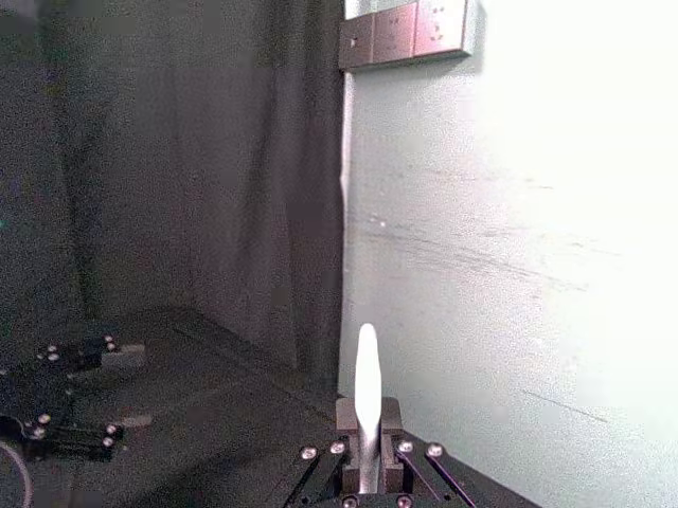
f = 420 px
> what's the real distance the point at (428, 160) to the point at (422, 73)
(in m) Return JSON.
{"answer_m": 0.149}
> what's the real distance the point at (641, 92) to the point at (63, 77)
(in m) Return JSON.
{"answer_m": 0.791}
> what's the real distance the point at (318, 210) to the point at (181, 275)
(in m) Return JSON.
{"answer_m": 0.294}
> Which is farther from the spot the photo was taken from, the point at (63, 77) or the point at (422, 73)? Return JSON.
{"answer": "point at (422, 73)"}
